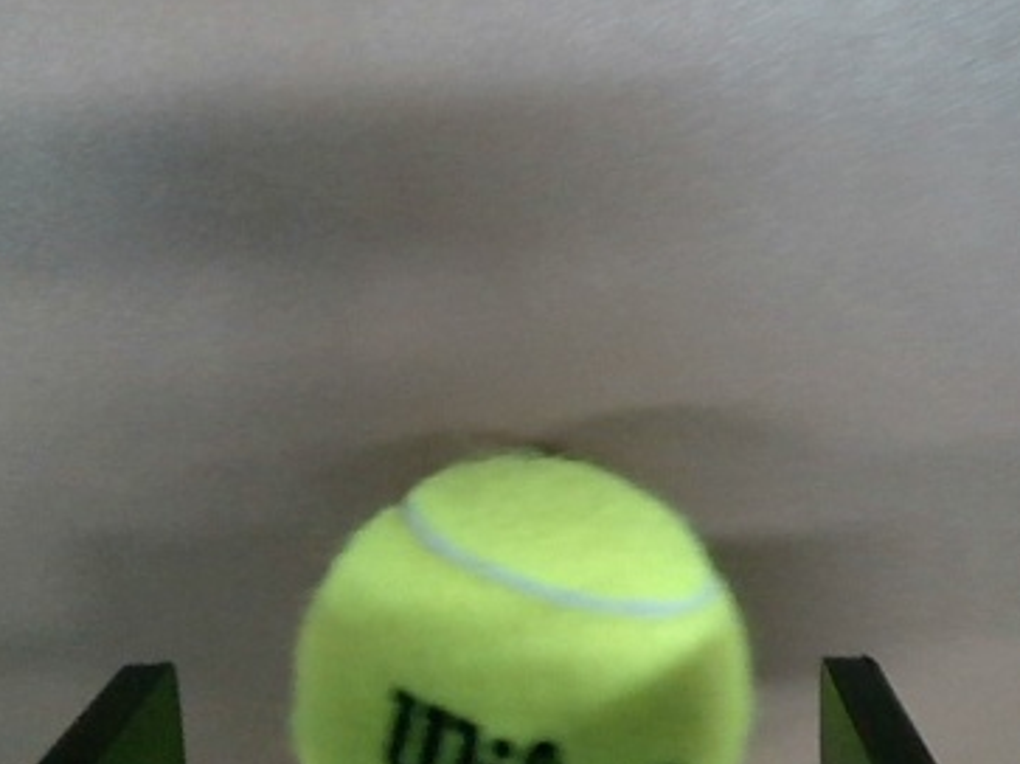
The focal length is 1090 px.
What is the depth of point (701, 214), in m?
0.185
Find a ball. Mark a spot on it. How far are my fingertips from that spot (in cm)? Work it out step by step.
Where the fingertips would meet: at (502, 686), depth: about 16.4 cm
Ball: at (526, 695), depth: about 13.9 cm
Ahead = object depth - fingertip depth = 13.9 - 16.4 = -2.5 cm
Right of the fingertips: about 0.5 cm
Down from the fingertips: about -0.8 cm
Total distance = sqrt(ahead^2 + right^2 + down^2) = sqrt((-2.5)^2 + 0.5^2 + (-0.8)^2) = 2.7 cm
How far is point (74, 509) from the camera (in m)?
0.198
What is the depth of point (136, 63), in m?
0.183
